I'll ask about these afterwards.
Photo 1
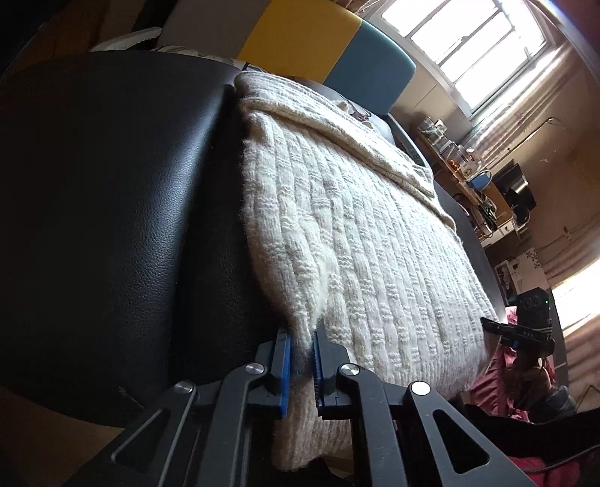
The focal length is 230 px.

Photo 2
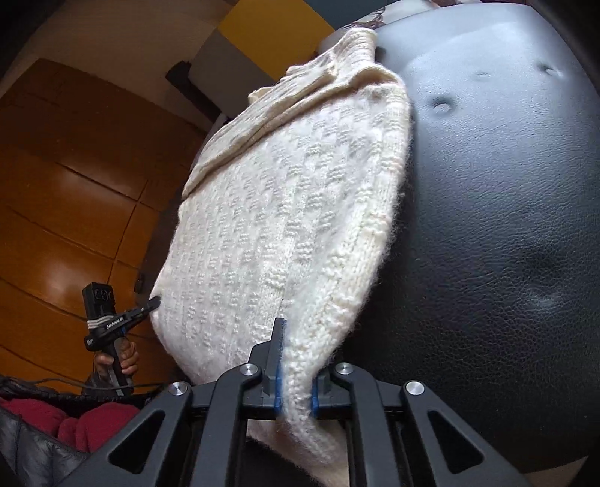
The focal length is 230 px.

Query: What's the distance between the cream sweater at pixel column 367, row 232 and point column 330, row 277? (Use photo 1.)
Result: 7.8 cm
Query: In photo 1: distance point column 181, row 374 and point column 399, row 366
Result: 14.0 cm
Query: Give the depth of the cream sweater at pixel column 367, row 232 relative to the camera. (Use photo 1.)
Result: 20.2 cm
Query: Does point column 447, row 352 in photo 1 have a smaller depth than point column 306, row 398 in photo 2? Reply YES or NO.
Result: NO
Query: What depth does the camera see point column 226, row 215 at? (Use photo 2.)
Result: 26.3 cm
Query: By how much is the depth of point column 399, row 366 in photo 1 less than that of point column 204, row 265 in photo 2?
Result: 11.3 cm
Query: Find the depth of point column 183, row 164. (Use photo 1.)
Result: 15.6 cm
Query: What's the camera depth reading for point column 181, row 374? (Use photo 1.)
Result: 9.6 cm
